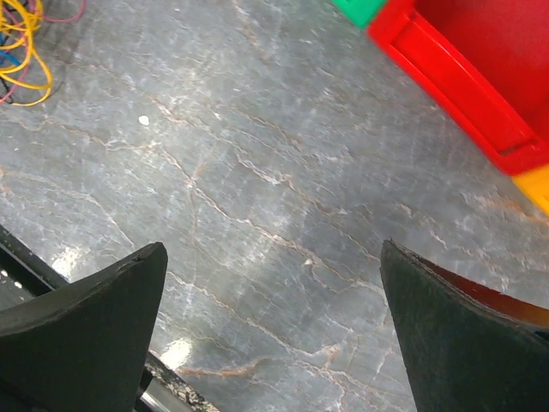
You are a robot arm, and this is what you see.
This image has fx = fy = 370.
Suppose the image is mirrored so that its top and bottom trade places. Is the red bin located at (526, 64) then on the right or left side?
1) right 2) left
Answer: 1) right
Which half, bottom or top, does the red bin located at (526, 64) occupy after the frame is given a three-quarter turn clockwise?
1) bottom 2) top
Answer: 2) top
